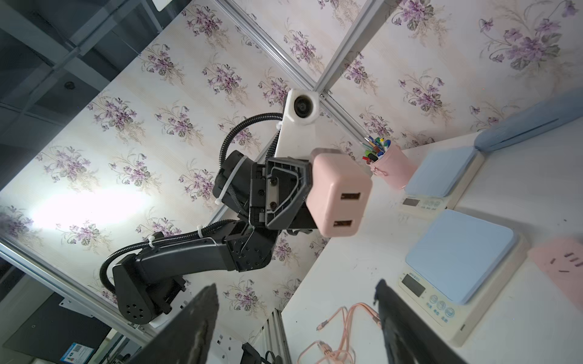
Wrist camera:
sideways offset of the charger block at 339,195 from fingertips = right 1.1 inches
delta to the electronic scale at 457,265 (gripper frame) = right 9.7 inches; down 6.2 inches; forward 6.4 inches
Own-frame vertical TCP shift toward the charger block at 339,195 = up
